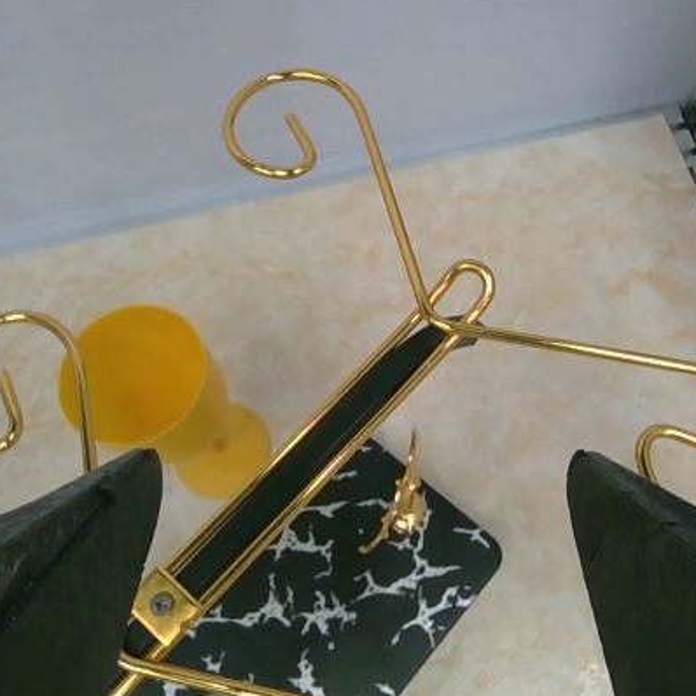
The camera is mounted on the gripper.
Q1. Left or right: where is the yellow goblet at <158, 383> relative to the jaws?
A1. That's left.

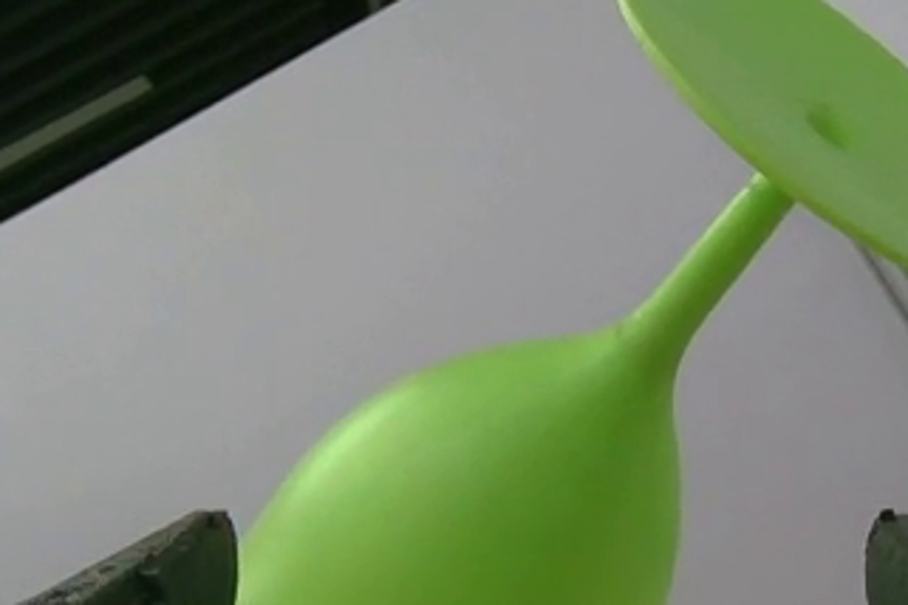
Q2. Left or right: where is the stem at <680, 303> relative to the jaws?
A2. That's right.

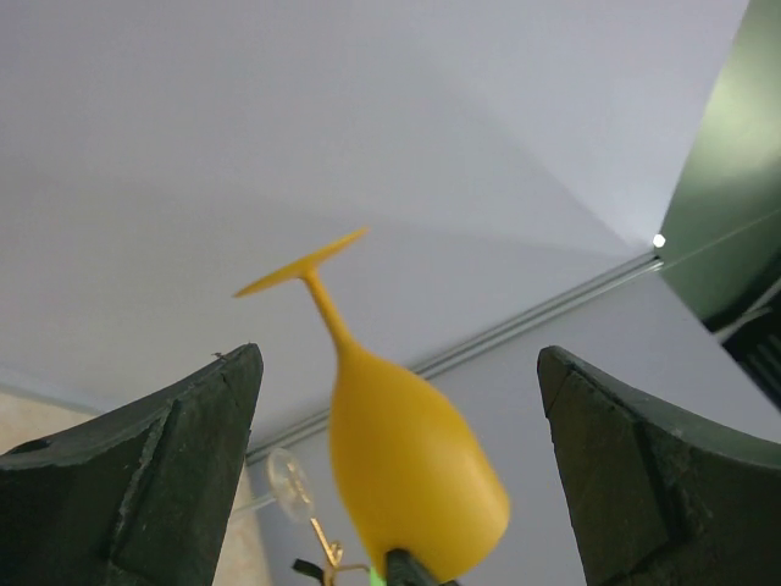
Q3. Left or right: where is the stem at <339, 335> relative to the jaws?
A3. That's left.

